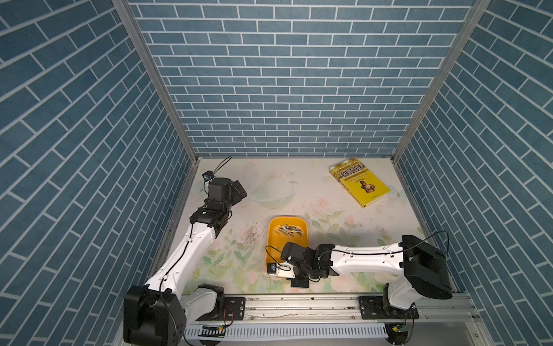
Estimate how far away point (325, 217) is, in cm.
99.4
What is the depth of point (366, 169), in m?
1.14
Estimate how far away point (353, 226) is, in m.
0.96
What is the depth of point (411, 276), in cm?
42.2
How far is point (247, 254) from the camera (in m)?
0.88
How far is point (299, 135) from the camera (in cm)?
115.6
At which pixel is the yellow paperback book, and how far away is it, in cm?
(367, 189), 105.4 cm
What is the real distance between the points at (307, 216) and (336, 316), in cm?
40.2
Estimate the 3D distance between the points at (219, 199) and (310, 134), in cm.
69.6
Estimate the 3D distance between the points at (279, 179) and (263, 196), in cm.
13.6
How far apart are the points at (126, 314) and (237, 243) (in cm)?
52.0
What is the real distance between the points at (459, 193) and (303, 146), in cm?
73.7
